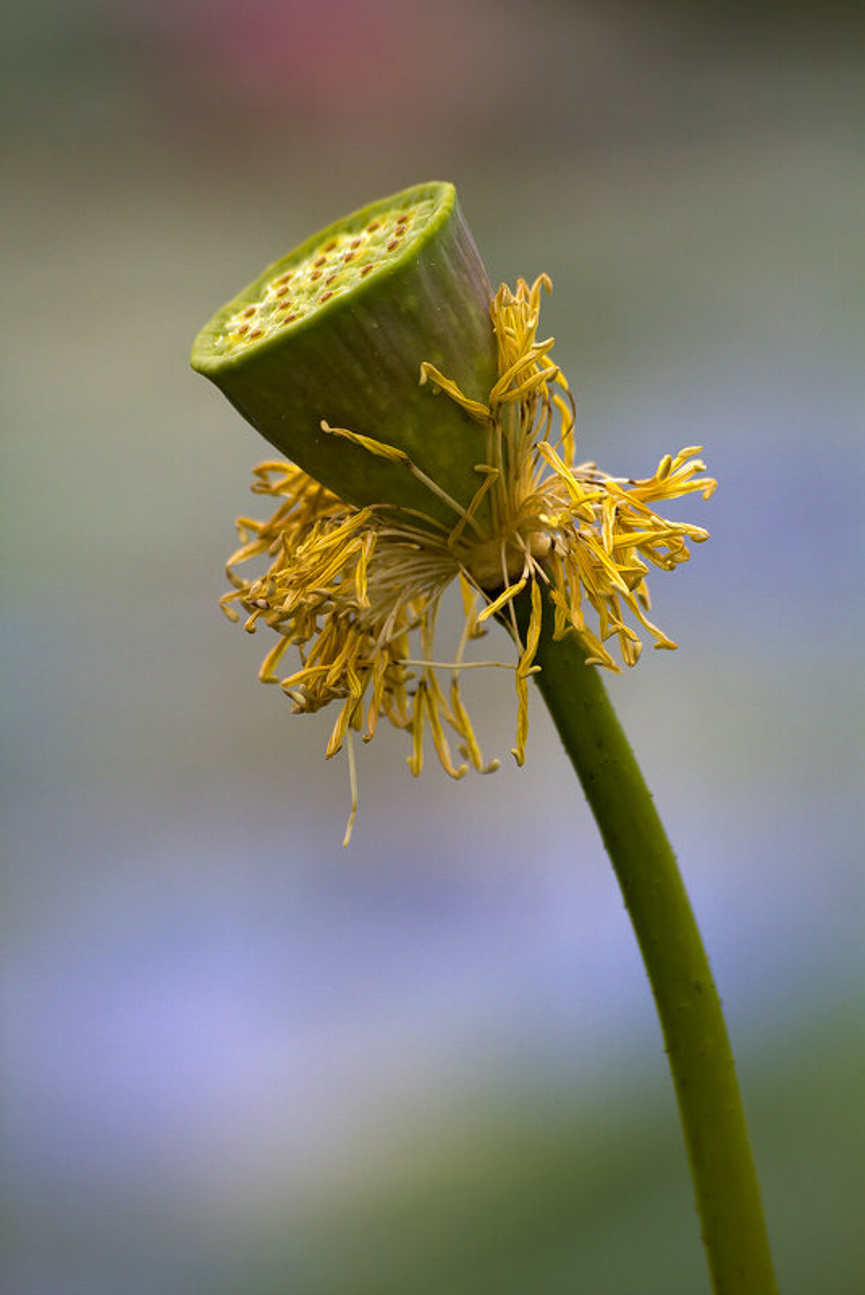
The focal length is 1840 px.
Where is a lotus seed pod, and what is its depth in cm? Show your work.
Position in the image: (367, 351)
Edges: (348, 500), (383, 199)
Apparent size = √((383 - 348)² + (500 - 199)²) = 303 px
Actual size ≈ 4.6 cm
Depth = focal length · actual size / apparent size = 1840 · 4.6 / 303 = 27.9 cm
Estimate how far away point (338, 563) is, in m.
0.291
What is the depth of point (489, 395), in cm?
28.7
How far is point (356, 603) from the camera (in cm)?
29.8
